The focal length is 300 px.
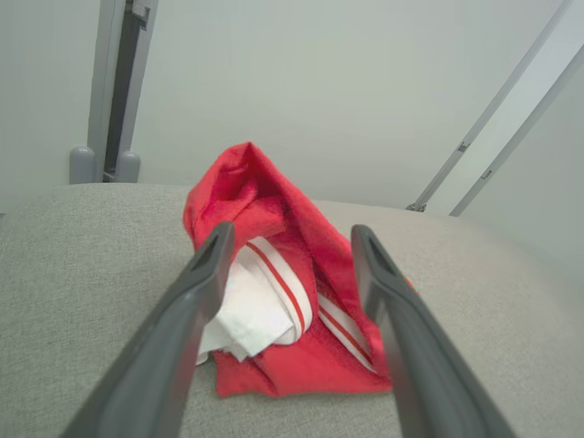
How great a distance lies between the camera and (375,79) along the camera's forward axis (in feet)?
2.40

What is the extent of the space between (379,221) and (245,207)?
0.34 m

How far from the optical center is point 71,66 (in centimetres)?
45.3

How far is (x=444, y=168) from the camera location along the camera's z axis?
116.1cm

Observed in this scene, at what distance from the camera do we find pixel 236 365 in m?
0.18

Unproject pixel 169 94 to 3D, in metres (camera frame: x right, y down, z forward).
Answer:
(-0.228, -0.231, 0.548)

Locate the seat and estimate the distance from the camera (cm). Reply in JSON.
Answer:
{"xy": [60, 304], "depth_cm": 20.1}

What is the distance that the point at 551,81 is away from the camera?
863mm

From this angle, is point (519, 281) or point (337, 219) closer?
point (337, 219)

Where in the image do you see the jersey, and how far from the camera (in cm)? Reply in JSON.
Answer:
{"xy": [266, 201], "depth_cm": 18.0}

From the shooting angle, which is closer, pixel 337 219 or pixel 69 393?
pixel 69 393

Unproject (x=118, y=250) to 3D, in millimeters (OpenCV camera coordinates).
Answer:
(-146, 26, 250)

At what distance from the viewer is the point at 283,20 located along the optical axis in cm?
55.0

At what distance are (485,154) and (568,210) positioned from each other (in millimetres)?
328

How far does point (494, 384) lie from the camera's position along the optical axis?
0.27 m

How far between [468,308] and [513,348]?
0.06m

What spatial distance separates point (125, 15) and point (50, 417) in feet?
1.74

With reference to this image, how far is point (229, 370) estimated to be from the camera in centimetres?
18.2

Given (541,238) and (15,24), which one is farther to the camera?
(541,238)
